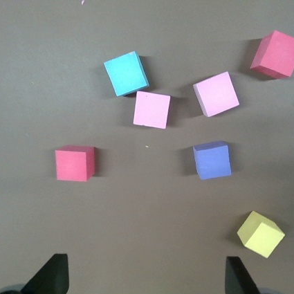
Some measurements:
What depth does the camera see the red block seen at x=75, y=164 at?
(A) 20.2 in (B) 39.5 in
(A)

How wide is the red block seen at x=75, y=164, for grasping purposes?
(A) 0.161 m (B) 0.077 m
(B)

